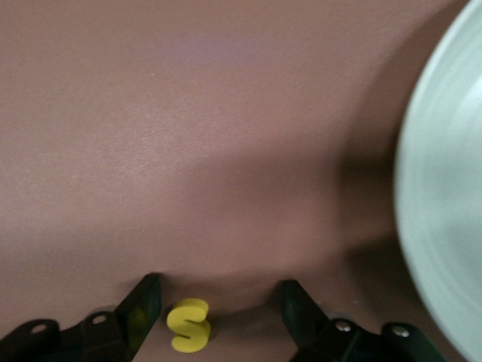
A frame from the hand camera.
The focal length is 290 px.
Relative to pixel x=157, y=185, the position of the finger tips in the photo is lower.
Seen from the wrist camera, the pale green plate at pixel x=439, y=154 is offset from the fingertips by 95 millimetres to the right.
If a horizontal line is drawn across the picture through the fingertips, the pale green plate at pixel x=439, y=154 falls above it.
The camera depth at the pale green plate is 124 millimetres.
